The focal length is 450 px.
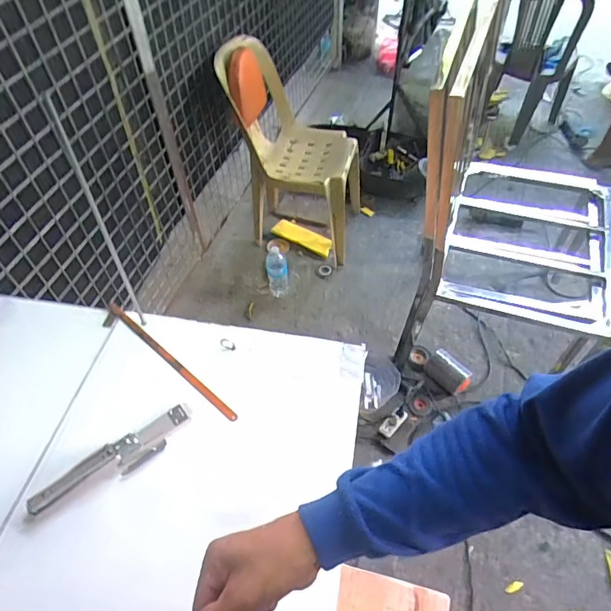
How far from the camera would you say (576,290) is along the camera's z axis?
6.240 ft

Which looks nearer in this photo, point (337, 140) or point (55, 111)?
point (55, 111)

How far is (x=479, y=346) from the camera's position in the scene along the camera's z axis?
1707mm

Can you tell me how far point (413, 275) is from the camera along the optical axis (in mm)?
2000

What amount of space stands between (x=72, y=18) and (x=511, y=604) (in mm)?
1825

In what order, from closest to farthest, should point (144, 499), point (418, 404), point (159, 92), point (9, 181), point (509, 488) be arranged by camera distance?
point (509, 488), point (144, 499), point (9, 181), point (159, 92), point (418, 404)

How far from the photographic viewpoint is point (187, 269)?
184.6cm

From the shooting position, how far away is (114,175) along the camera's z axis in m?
1.25

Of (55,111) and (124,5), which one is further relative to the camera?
(124,5)

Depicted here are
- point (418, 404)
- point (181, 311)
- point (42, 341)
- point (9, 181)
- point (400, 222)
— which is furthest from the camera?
point (400, 222)

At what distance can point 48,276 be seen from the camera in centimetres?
108.3

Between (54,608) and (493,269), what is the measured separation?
189.0cm

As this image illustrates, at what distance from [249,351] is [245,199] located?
151.5 centimetres

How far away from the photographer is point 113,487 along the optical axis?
56.8 centimetres

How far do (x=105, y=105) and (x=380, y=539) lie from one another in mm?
1190

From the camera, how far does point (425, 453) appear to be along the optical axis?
408mm

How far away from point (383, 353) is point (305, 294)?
426 millimetres

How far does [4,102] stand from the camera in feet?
2.87

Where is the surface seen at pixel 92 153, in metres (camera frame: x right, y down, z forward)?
(-0.541, -0.386, 1.141)

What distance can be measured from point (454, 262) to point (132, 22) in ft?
4.72

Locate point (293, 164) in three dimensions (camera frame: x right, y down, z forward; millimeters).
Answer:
(-46, -560, 1784)

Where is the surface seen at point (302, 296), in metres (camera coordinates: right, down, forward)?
(-0.012, -0.038, 1.871)

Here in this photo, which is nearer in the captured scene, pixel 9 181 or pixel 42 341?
pixel 42 341
